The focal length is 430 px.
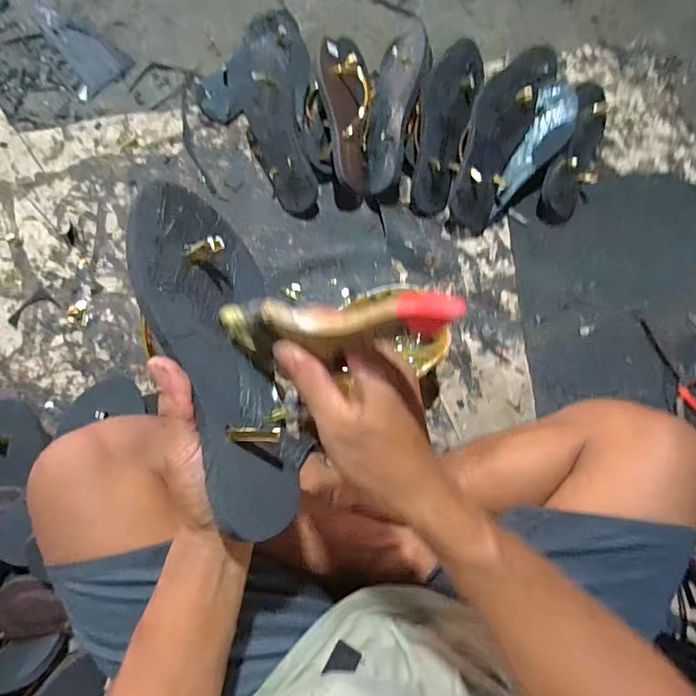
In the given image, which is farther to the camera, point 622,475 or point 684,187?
point 684,187

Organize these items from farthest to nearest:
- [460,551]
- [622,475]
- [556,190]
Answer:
[556,190] → [622,475] → [460,551]

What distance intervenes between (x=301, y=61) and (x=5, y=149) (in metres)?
0.508

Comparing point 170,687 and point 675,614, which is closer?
point 170,687

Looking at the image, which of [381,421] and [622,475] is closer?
[381,421]

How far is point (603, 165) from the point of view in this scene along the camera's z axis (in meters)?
0.702

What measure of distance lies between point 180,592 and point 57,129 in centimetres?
79.0

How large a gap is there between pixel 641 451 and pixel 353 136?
1.856 feet

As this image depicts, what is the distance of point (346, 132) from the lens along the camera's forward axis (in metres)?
0.665

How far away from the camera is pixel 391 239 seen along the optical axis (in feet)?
2.209

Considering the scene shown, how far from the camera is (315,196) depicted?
26.29 inches

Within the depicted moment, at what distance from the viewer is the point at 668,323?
628 mm

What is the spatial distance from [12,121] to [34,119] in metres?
0.034

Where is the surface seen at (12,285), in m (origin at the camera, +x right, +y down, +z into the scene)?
(-0.511, -0.095, 0.661)

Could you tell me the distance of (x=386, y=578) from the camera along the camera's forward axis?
458 millimetres

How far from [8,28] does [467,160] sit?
0.864 meters

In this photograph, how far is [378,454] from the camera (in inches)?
10.57

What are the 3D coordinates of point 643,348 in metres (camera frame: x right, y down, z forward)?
(0.425, 0.000, 0.625)

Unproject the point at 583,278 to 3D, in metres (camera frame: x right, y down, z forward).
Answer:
(0.361, -0.106, 0.666)

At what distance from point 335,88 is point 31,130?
0.519 m

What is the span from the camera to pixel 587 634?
25.6cm

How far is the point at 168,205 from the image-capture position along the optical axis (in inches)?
11.23

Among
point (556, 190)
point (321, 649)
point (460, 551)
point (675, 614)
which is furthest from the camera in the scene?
point (556, 190)
